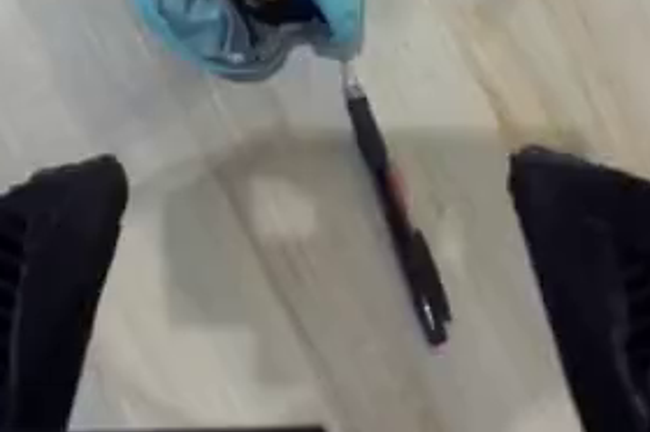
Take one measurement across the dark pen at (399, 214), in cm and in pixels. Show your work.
Actual span ~ 14.2 cm
Endpoints: (349, 66), (444, 343)
Span in the image = sqrt((444 - 349)**2 + (343 - 66)**2) = 293 px
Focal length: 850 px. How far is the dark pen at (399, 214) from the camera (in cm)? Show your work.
Distance = focal length * actual span / span in the image = 850 * 14.2 / 293 = 41.2 cm
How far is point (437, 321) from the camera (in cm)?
41.3
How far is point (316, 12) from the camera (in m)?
0.38
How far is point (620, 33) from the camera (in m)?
0.42
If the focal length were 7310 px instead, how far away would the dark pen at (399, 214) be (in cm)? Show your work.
Distance = focal length * actual span / span in the image = 7310 * 14.2 / 293 = 354.3 cm
